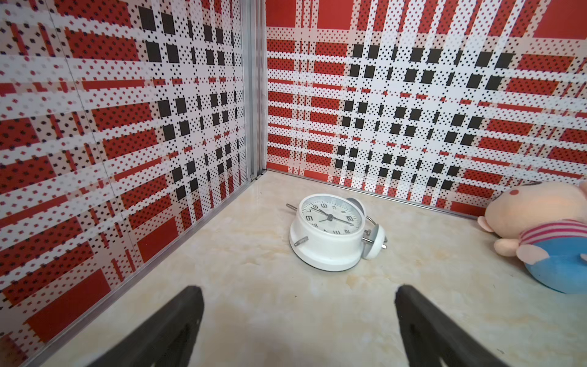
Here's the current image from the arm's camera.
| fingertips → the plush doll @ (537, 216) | 0.42 meters |
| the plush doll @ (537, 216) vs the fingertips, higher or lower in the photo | Higher |
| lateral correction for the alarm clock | Right |
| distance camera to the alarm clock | 0.27 meters |
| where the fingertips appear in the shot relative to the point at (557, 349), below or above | Above |
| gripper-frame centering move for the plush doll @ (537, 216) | 0.36 meters to the right and 0.09 meters down |
